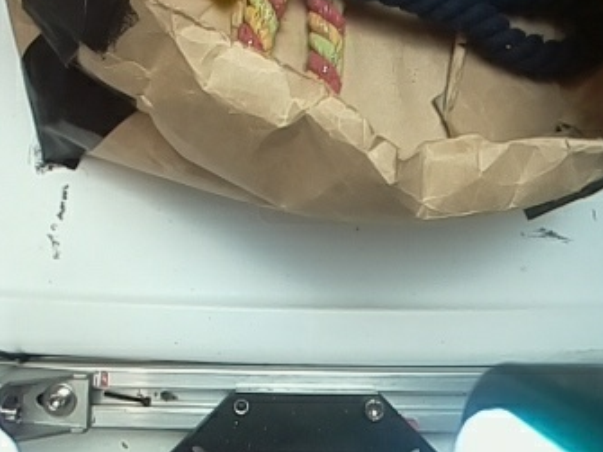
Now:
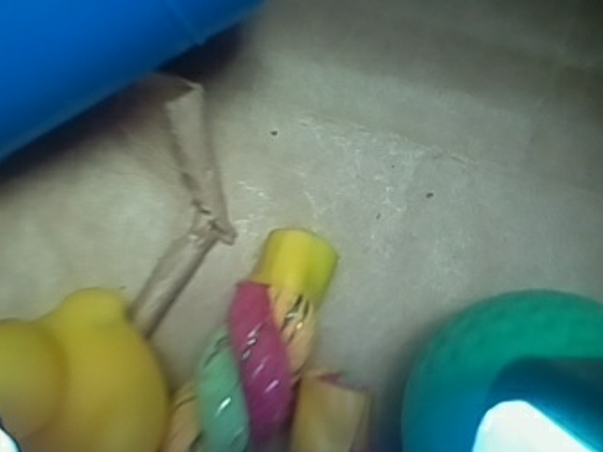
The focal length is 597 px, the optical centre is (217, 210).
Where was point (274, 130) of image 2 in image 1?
out of view
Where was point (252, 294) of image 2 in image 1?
out of view
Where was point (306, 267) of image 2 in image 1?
out of view
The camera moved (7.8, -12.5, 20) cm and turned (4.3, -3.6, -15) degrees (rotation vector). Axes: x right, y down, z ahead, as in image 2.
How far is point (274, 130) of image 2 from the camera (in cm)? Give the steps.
Same point in image 1: out of view, so can't triangulate
Depth by eye ~ 11.6 cm
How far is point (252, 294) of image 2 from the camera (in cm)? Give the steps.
Same point in image 1: out of view, so can't triangulate
Depth by eye ~ 10.4 cm
